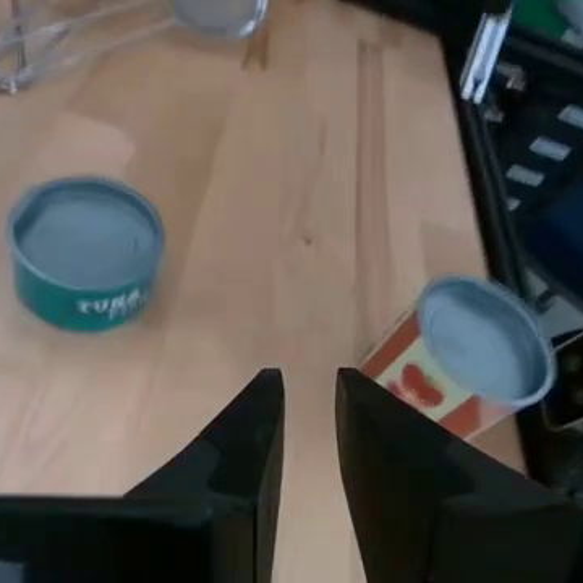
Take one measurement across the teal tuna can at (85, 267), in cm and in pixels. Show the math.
True size ≈ 7.1 cm
Edges: (85, 177), (85, 331)
Apparent size = 331 - 177 = 154 px
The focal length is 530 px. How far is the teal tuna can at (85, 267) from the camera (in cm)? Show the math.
Distance = focal length · true size / apparent size = 530 · 7.1 / 154 = 24.4 cm
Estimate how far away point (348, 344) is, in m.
0.271
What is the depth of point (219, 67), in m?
0.393
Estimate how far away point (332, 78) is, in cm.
43.6
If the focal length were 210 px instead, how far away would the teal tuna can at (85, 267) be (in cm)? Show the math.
Distance = focal length · true size / apparent size = 210 · 7.1 / 154 = 9.7 cm
